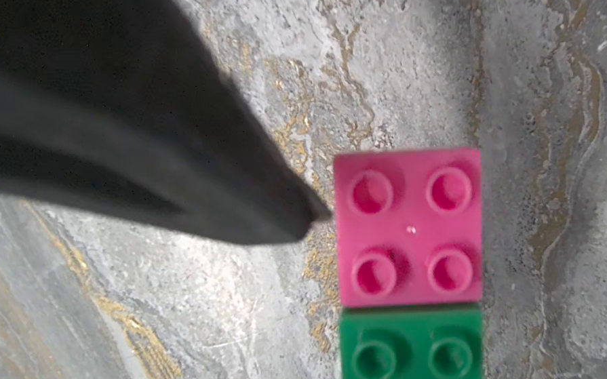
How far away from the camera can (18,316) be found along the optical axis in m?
0.221

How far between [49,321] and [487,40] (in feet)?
0.701

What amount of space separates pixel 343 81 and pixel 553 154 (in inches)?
3.70

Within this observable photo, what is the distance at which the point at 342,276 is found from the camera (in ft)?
0.318

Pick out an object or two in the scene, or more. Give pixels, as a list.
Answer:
- pink square brick (407,224)

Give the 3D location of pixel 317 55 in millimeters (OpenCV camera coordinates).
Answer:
(7, -50, 189)

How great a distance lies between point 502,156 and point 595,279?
0.070 meters

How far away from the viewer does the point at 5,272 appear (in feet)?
0.720

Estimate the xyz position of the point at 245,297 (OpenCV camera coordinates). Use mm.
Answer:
(-23, 44, 207)

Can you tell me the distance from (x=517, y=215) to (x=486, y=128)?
3.9 centimetres

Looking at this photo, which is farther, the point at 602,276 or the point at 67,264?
the point at 67,264

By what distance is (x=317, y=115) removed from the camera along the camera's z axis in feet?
0.628

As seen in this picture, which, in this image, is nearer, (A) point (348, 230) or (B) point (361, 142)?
(A) point (348, 230)

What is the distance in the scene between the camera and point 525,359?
0.628ft

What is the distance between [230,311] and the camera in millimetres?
208

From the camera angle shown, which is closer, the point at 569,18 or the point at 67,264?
the point at 569,18

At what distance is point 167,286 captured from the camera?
0.211 m

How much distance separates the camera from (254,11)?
0.190 metres
